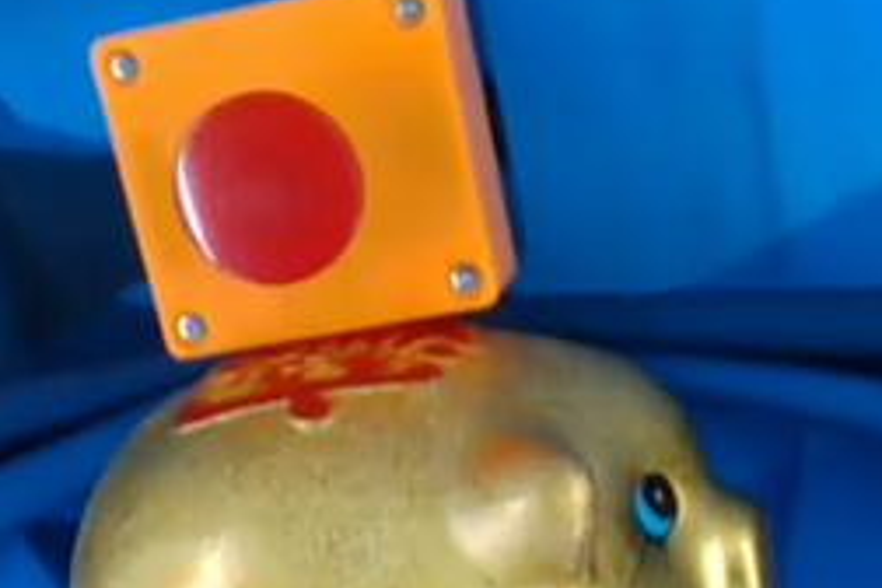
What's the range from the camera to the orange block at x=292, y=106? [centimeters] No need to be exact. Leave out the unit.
32
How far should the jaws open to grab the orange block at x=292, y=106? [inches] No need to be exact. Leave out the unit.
3
